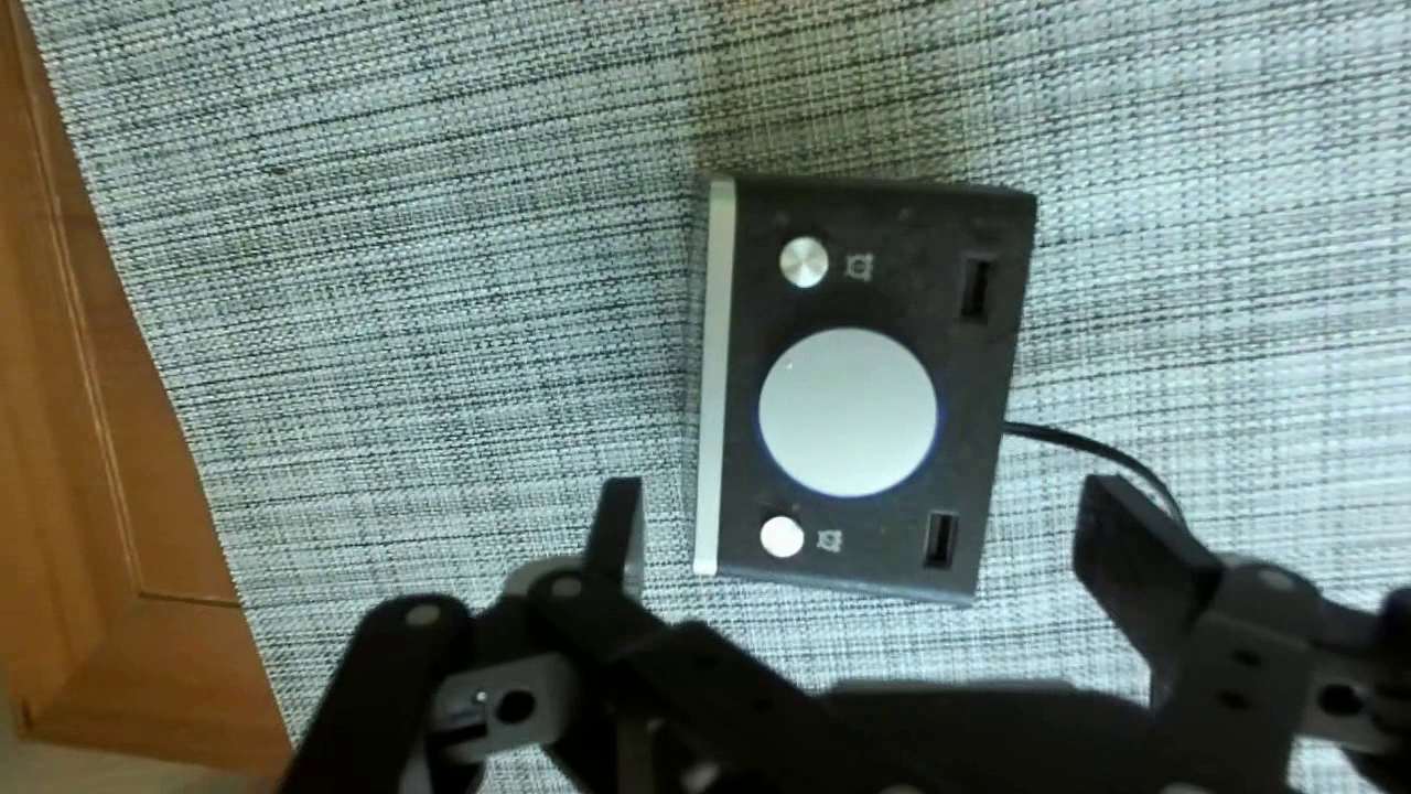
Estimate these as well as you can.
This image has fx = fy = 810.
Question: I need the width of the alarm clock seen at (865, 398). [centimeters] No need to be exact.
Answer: 7 cm

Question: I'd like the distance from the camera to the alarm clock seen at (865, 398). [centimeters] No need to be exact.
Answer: 18 cm

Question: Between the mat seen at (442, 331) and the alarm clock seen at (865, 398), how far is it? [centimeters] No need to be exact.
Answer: 15 cm

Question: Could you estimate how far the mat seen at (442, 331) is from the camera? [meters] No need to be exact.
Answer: 0.26 m

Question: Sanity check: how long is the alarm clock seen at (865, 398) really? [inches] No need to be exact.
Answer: 4 in

